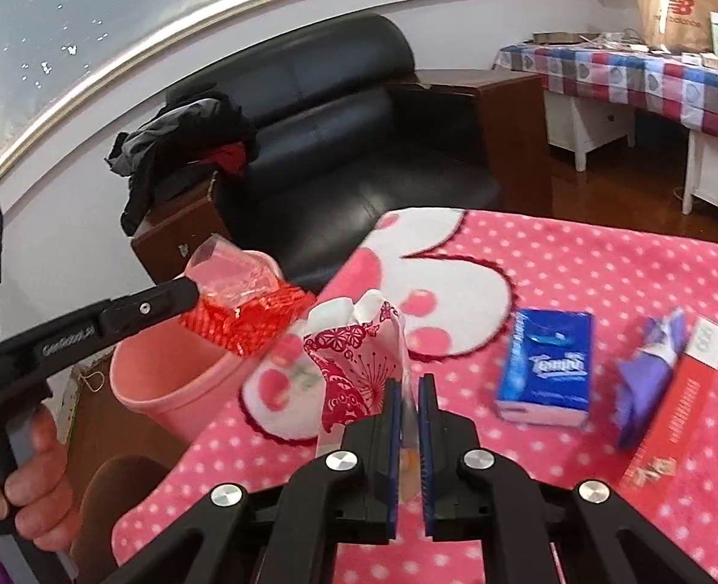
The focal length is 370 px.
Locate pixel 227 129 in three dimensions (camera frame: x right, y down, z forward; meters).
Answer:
(-0.315, -0.372, 0.779)

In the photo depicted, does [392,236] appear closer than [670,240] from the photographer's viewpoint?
No

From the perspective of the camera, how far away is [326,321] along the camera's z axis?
16.1 cm

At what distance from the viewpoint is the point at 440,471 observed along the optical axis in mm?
75

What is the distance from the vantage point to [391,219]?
1.306 feet

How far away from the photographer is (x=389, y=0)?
3.496ft

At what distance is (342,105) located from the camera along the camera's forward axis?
1.032 meters

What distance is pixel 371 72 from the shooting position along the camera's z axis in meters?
1.026

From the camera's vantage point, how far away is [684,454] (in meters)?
0.109

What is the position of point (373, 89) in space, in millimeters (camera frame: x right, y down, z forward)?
(30, -625, 1041)

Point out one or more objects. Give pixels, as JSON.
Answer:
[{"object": "red-patterned clear bag", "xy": [354, 371]}, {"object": "crinkled red-and-clear plastic wrapper", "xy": [245, 310]}]

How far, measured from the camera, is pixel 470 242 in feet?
1.100

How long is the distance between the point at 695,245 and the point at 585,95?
1185 mm

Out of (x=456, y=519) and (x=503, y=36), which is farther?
(x=503, y=36)

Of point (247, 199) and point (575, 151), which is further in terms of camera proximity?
point (575, 151)

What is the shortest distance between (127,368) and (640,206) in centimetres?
146.0

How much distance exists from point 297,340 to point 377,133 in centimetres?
91.0

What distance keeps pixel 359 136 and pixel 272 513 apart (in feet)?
3.593
